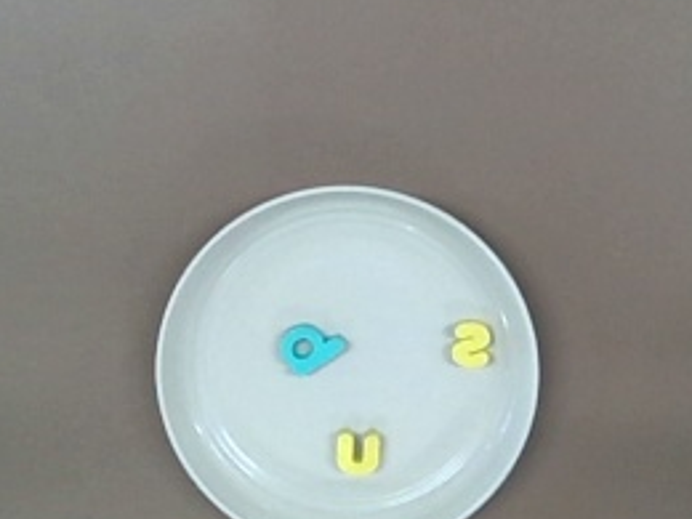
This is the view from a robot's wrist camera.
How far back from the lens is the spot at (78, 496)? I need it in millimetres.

Roughly 585 millimetres from the viewpoint.

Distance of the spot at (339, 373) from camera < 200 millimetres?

no

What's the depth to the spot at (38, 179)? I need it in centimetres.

It's 56 centimetres away.

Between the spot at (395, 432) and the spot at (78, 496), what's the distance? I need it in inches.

My estimate is 7 inches.

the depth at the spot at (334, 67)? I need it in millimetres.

Its depth is about 532 millimetres.

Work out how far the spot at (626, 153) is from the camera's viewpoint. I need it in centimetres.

Its depth is about 53 centimetres.

